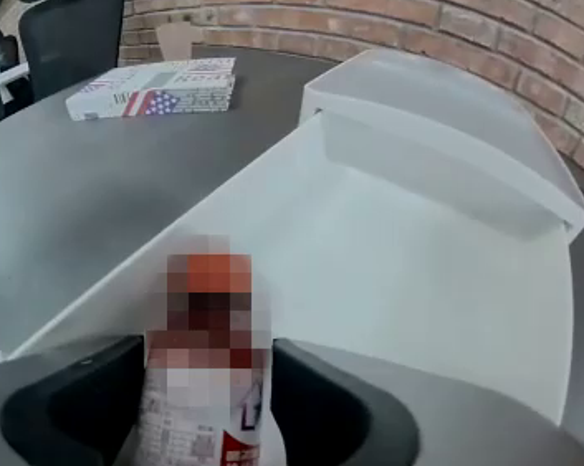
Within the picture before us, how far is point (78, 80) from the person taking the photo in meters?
0.527

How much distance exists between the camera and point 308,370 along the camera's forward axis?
0.235 ft

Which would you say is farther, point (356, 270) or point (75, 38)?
point (75, 38)

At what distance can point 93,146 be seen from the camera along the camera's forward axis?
234 mm

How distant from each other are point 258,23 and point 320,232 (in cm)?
66.6

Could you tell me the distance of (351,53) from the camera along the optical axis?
519 mm

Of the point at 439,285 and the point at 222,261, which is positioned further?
the point at 439,285

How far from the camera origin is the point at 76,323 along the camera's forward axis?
0.066m

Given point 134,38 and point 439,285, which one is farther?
point 134,38

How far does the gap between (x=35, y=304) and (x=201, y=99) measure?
307mm

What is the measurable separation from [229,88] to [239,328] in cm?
33.1

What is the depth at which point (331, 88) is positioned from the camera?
0.534 ft

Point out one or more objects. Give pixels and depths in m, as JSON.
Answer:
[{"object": "open white box", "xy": [394, 242], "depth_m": 0.168}, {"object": "small bottle", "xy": [194, 425], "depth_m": 0.068}]

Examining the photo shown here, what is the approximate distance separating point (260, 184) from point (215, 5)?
755mm

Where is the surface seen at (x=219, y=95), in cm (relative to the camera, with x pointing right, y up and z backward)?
(-8.8, 18.6, -29.7)

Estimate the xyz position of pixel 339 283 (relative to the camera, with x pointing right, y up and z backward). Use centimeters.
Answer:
(2.8, -2.9, -14.8)

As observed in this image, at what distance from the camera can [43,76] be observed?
0.496 m

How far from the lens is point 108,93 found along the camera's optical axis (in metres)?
0.266
